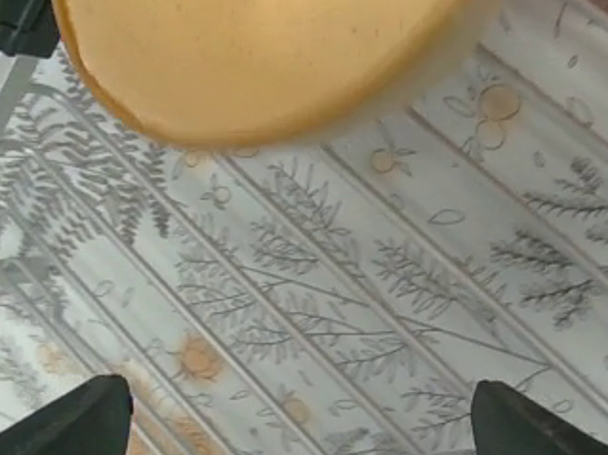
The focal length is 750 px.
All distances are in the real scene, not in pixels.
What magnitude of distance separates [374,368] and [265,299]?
1.88 inches

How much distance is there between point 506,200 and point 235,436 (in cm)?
13.8

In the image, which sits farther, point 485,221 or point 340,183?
point 340,183

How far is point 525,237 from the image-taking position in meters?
0.233

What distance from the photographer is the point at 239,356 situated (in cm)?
28.5

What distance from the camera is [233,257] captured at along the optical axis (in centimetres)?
28.4

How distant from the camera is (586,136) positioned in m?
0.222

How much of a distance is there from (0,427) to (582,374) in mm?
269

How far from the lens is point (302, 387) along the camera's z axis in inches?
10.74

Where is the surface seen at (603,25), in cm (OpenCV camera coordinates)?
(8.6, -5.8, 22.1)

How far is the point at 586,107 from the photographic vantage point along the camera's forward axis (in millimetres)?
224

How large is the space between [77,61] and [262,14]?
1.95 inches

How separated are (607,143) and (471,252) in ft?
0.169

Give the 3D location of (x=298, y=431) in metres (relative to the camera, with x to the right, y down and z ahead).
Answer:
(-0.002, 0.076, 0.272)

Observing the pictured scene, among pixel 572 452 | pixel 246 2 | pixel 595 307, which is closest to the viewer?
pixel 572 452

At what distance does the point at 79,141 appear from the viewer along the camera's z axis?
12.50 inches

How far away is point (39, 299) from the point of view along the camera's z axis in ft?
1.095

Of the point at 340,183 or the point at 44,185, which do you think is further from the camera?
the point at 44,185

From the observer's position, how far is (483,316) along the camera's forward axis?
0.240 metres

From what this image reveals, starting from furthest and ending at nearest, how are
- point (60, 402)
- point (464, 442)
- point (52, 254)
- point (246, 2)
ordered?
1. point (52, 254)
2. point (464, 442)
3. point (246, 2)
4. point (60, 402)

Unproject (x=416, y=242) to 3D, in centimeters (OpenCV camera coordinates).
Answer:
(3.7, 0.5, 25.0)

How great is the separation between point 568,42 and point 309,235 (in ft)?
0.338

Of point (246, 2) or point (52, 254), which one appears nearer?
point (246, 2)
